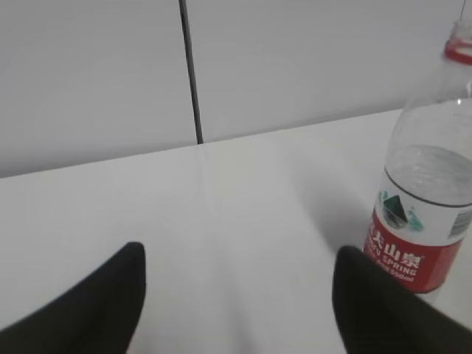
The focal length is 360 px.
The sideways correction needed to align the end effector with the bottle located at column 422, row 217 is 4.4 in right.
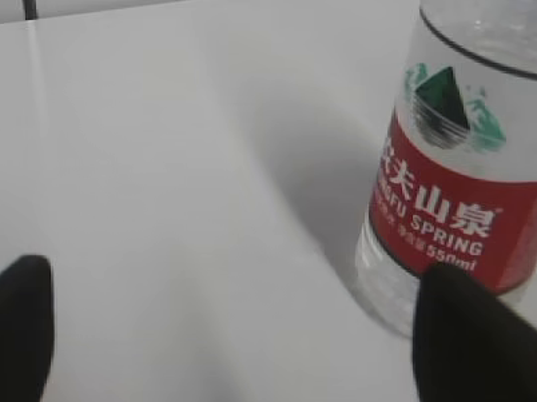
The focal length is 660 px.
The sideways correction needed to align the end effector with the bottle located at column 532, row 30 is 2.9 in right.
